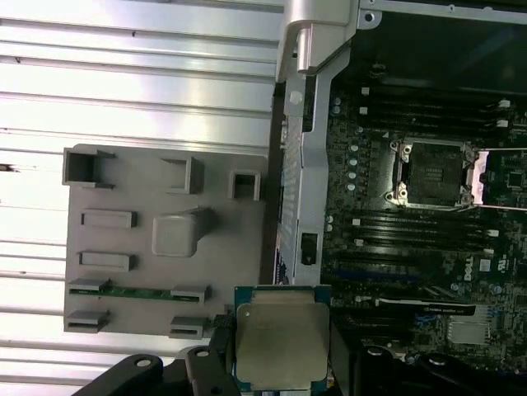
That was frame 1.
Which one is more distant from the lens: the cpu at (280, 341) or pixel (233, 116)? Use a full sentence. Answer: Of the cpu at (280, 341) and pixel (233, 116), the more remote from the camera is pixel (233, 116).
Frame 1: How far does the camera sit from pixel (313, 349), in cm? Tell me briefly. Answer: The camera depth at pixel (313, 349) is 14.6cm.
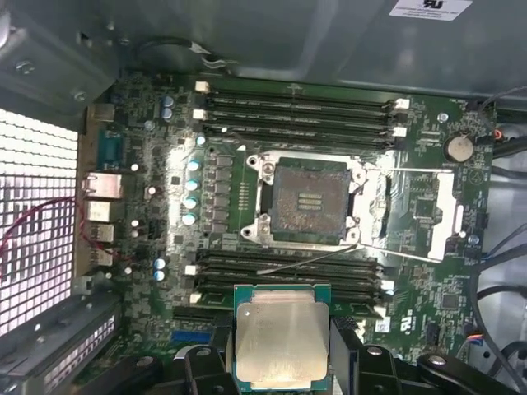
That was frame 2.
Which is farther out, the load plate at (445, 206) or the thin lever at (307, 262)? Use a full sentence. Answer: Of the two, the load plate at (445, 206) and the thin lever at (307, 262), the farther is the thin lever.
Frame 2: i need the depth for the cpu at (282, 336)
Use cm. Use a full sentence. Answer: The estimated depth of the cpu at (282, 336) from the camera is 14.4cm.
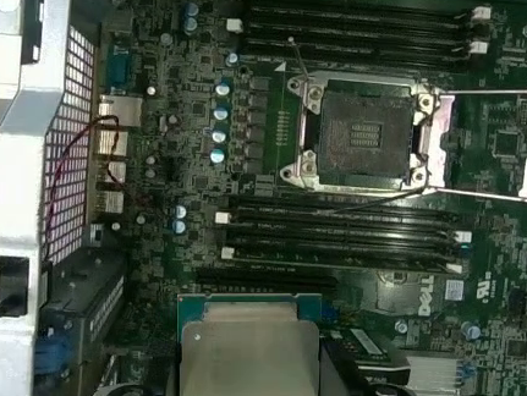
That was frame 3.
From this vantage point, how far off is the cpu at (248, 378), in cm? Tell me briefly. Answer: Measured from the camera, the cpu at (248, 378) is 14.9cm away.
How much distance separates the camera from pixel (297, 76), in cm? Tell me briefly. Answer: Pixel (297, 76) sits 30.5cm from the camera.
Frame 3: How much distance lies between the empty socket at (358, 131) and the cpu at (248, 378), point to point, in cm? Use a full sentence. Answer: Measured in 3D, the distance from the empty socket at (358, 131) to the cpu at (248, 378) is 19.9cm.
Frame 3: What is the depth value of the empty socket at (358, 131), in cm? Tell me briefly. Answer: The depth of the empty socket at (358, 131) is 31.1cm.
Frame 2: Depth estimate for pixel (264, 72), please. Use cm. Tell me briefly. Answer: Along the camera's viewing axis, pixel (264, 72) is 24.9cm out.
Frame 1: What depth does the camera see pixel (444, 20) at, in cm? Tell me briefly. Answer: Pixel (444, 20) is at a depth of 20.8cm.
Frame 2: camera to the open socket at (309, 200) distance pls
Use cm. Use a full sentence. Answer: The distance from the camera to the open socket at (309, 200) is 25.6cm.
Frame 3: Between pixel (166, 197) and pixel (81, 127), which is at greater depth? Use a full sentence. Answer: Between pixel (166, 197) and pixel (81, 127), the one lying at greater depth is pixel (166, 197).
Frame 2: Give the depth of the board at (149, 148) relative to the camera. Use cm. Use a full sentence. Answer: The estimated depth of the board at (149, 148) from the camera is 25.6cm.
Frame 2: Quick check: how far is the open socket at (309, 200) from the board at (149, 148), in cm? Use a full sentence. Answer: The open socket at (309, 200) and the board at (149, 148) sit about 13.2cm from each other.
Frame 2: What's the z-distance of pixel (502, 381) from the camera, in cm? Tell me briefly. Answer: Along the camera's viewing axis, pixel (502, 381) is 26.6cm out.
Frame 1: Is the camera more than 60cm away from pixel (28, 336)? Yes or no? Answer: No
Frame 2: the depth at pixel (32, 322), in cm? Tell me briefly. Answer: The distance from the camera to pixel (32, 322) is 18.4cm.
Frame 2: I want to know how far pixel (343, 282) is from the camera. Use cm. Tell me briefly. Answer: The camera sees pixel (343, 282) at a depth of 26.0cm.
